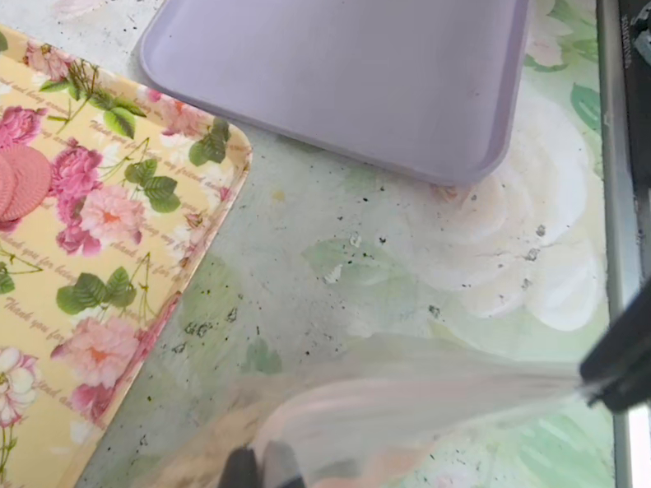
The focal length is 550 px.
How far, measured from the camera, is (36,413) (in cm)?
24.0

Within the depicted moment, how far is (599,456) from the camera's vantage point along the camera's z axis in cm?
25.9

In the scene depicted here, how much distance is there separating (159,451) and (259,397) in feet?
0.155

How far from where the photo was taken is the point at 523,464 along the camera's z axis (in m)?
0.255

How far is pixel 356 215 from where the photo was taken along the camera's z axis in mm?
297

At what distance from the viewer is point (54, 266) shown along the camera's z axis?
0.266m

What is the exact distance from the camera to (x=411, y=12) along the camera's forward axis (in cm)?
36.0

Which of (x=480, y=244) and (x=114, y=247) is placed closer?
(x=114, y=247)

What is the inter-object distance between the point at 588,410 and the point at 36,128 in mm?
308

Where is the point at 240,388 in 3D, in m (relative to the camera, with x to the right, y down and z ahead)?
(-0.040, 0.059, 0.256)

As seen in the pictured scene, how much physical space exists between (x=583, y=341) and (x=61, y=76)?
0.312 metres

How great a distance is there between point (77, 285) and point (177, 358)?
0.197 ft

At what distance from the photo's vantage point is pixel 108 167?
0.292 metres

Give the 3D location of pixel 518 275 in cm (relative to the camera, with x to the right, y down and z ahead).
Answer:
(9.3, 1.2, 29.1)

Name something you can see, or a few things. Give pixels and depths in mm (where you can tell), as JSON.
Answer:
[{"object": "floral tray", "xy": [91, 375], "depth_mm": 249}, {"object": "clear ziploc bag", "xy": [388, 399]}]

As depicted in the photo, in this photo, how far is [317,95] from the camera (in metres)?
0.325

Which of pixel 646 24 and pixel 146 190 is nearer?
pixel 146 190

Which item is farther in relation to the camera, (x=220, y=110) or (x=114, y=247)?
(x=220, y=110)
